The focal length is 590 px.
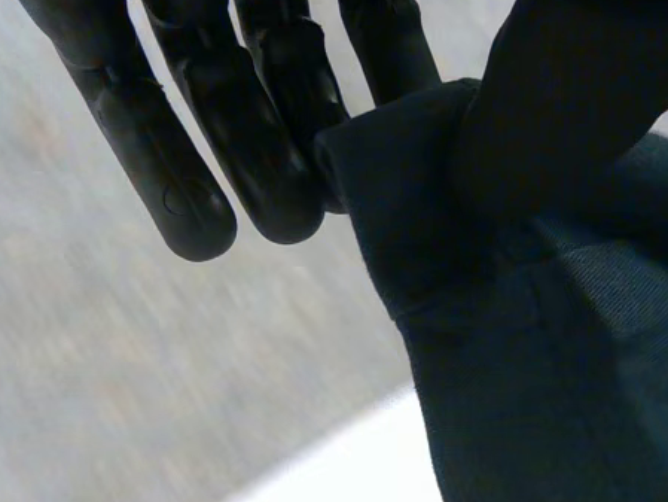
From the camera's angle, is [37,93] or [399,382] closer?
[37,93]

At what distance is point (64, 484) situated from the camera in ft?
1.812

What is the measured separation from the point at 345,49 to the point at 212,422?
407 millimetres

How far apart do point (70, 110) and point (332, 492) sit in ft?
1.383

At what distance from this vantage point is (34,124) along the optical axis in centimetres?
53.0

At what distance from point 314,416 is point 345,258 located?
0.558 feet

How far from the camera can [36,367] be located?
1.772 feet

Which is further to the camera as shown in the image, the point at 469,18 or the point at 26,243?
the point at 469,18

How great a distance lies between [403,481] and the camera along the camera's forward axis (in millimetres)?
490

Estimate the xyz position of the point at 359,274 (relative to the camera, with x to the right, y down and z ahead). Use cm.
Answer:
(2.8, 2.6, 63.0)

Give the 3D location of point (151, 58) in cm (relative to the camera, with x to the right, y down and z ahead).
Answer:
(-17.4, -18.3, 55.9)

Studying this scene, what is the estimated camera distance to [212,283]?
58.3cm

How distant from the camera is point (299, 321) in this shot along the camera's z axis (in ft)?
2.003

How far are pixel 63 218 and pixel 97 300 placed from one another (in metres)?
0.081

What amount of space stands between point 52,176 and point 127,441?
0.259m

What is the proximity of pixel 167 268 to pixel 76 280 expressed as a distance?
0.267 feet

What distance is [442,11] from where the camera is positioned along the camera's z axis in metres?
0.642

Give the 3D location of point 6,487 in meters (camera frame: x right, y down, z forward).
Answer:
(-0.298, 0.216, 0.538)

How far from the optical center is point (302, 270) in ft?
1.997

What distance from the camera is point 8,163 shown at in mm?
526

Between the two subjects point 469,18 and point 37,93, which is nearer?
point 37,93
